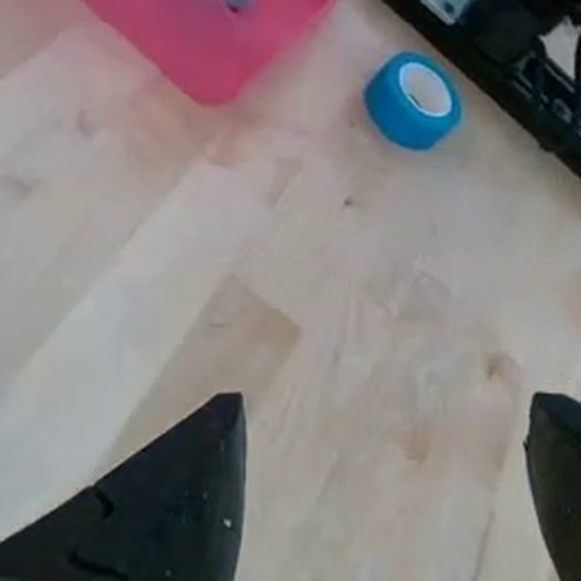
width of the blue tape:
5.9 cm.
